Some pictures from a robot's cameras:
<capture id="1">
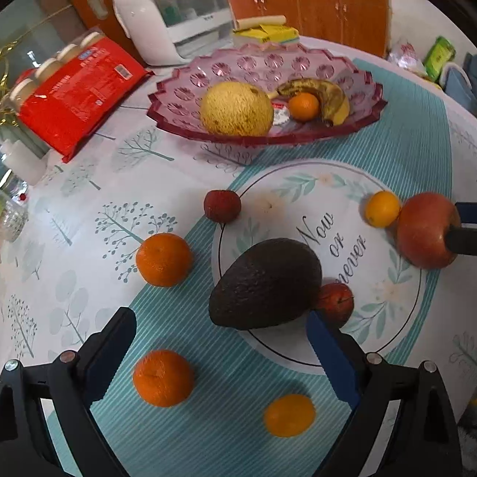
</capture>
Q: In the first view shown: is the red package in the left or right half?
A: left
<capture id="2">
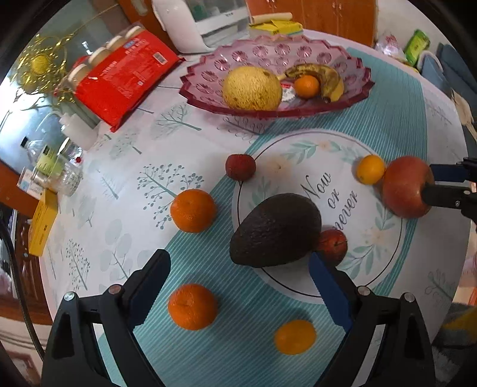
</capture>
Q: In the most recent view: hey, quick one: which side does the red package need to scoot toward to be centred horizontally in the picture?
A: right
